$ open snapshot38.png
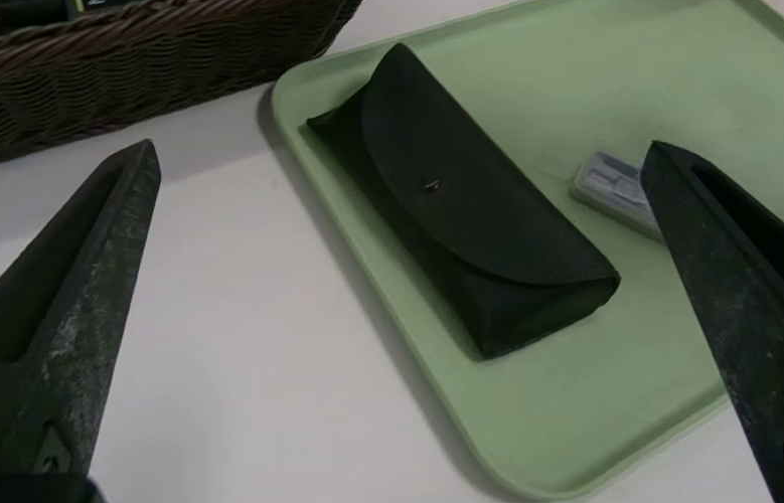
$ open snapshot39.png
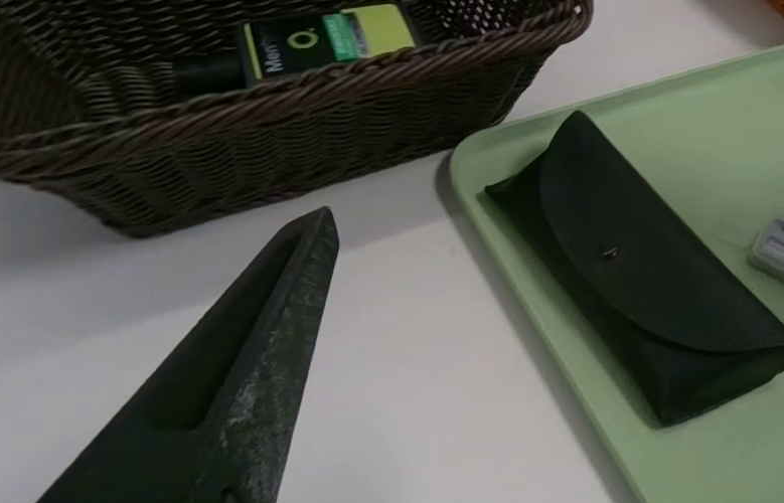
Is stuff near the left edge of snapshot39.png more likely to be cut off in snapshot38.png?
Yes
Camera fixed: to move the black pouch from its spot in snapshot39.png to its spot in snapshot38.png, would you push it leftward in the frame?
Yes
